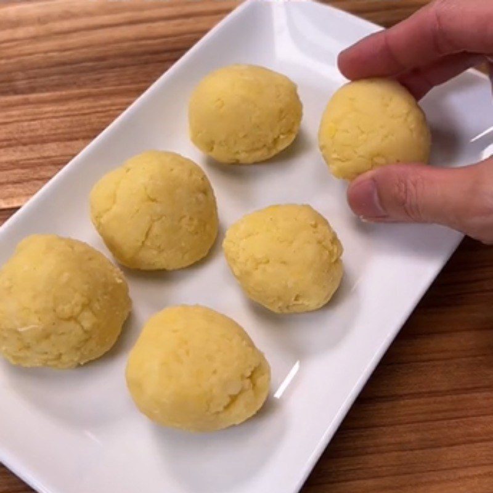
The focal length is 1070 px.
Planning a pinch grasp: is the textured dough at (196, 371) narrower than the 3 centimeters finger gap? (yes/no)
No.
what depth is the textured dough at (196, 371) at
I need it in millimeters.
It's 375 millimeters away.
